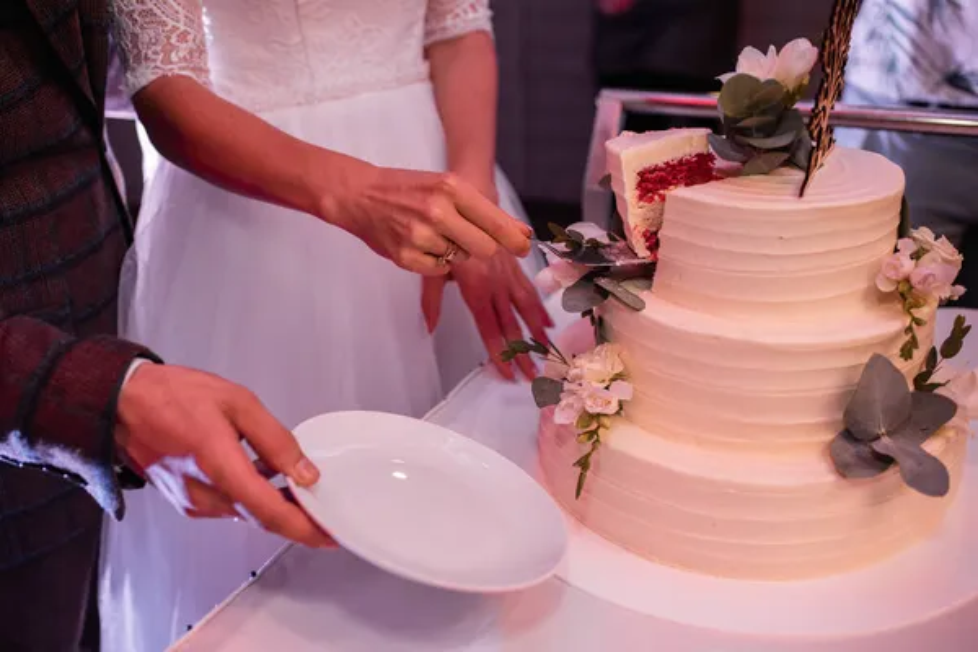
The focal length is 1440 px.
### What's the distance to the middle tier of cake at column 750, row 372 from the camera position? Use inches.
40.7 inches

### Estimate the true distance between the tiered wedding cake at column 755, row 354 and the bottom tier of cake at column 742, row 504. Use inches.
4.3 inches

### What's the z-distance of the slice of cake at column 654, row 176 from the camera? Use inches.
43.3 inches

